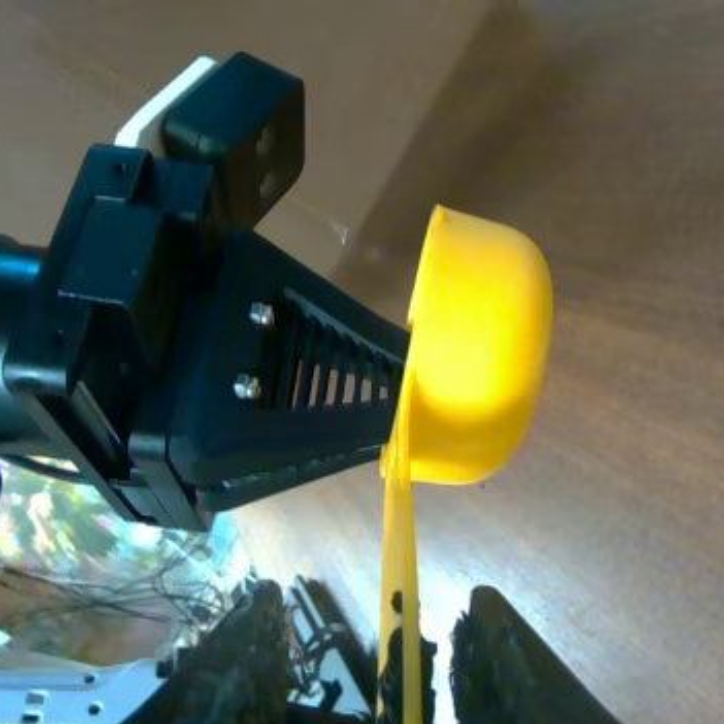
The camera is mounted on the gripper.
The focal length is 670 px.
What's the fingertip-to-target distance if the target is the yellow scoop? Roughly is fine. Use a full sentence.
The yellow scoop is located 69 millimeters from the end effector's fingertips.
